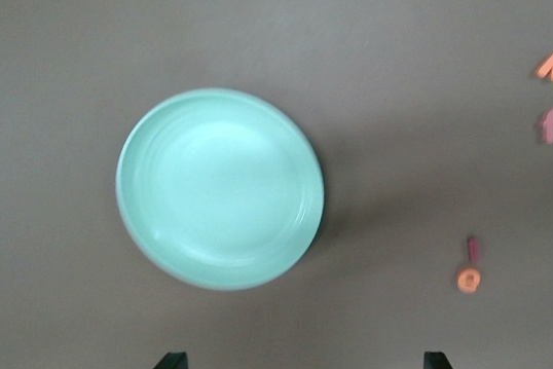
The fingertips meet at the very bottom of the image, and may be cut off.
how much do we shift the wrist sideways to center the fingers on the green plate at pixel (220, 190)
Left 10.3 cm.
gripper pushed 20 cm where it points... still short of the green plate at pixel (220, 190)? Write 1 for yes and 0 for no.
1
